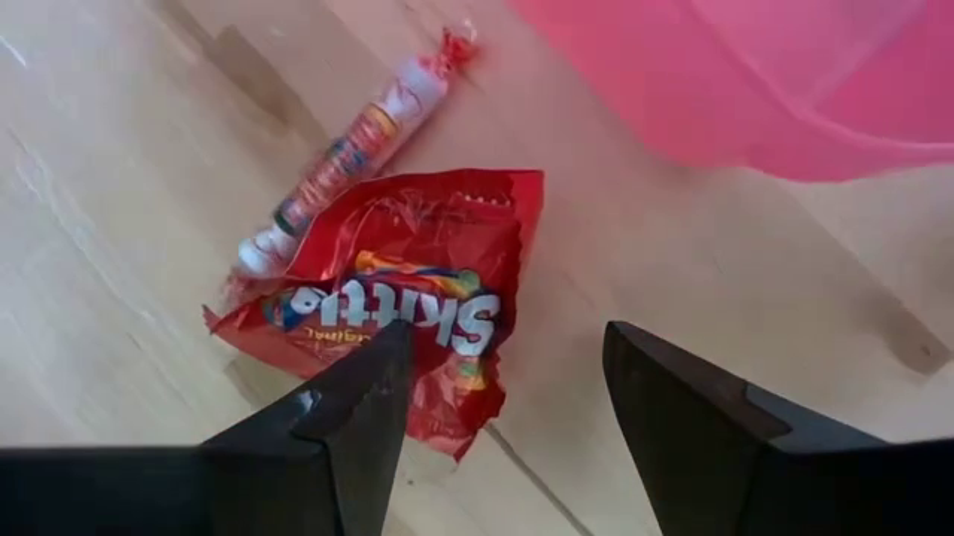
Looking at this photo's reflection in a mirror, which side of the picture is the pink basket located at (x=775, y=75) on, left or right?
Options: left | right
left
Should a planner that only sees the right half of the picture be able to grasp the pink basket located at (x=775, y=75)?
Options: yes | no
yes
